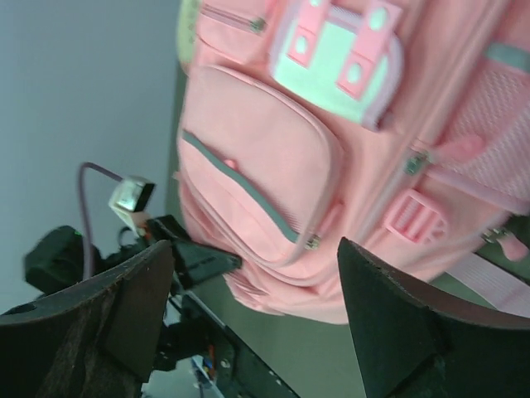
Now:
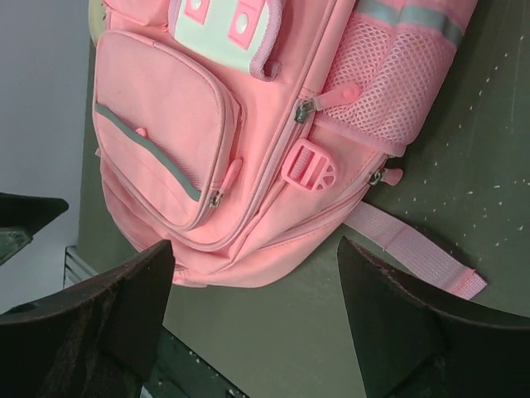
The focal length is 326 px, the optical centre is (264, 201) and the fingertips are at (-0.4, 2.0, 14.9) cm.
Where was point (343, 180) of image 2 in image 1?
[454, 235]
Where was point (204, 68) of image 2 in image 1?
[308, 111]
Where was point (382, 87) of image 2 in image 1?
[511, 141]
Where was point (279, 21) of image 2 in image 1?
[399, 77]
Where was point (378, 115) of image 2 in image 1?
[503, 171]
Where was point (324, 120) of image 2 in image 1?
[437, 172]
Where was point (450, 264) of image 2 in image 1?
out of view
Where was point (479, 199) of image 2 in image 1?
out of view
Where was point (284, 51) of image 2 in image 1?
[399, 103]
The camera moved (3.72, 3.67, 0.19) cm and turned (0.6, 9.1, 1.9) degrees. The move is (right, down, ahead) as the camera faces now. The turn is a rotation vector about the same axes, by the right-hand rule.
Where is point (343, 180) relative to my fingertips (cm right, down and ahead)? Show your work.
Match in image 1: (454, 235)
Lens distortion: small
With the camera's turn undone = (454, 235) rotated by (-0.6, -9.1, -1.9) degrees = (391, 231)
Shift in y = 231 - 180 = 51 px
Pixels from centre = 231 - 201 = 30 px
Depth = (focal length · move down - pixels from centre · move ahead) / shift = (326 · 3.67 - 30 · 0.19) / 51 = (1196.42 - 5.7) / 51 = 1190.72 / 51 = 23.3 cm
Right of the camera = (x - centre x) · depth / focal length = (343 - 264) · 23.3 / 326 = 5.6 cm
Down from the camera = (y - centre y) · depth / focal length = (180 - 201) · 23.3 / 326 = -1.5 cm
From the fingertips = (right, down, depth) - fingertips = (5.6, -1.5, 23.3) - (-0.4, 2.0, 14.9) = (6.0, -3.5, 8.4) cm
Between the fingers? no
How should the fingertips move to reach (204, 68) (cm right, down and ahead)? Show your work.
Match in image 1: (308, 111)
Lens distortion: small
With the camera's turn undone = (308, 111) rotated by (-0.6, -9.1, -1.9) degrees = (253, 115)
Shift in x = 253 - 204 = 49 px
Pixels from centre = 253 - 264 = -11 px
Depth = (focal length · move right - pixels from centre · move ahead) / shift = (326 · 3.72 - (-11) · 0.19) / 49 = (1212.72 - (-2.09)) / 49 = 1214.81 / 49 = 24.8 cm
Right of the camera = (x - centre x) · depth / focal length = (204 - 264) · 24.8 / 326 = -4.6 cm
Down from the camera = (y - centre y) · depth / focal length = (68 - 201) · 24.8 / 326 = -10.1 cm
From the fingertips = (right, down, depth) - fingertips = (-4.6, -10.1, 24.8) - (-0.4, 2.0, 14.9) = (-4.2, -12.1, 9.9) cm
Between the fingers? no
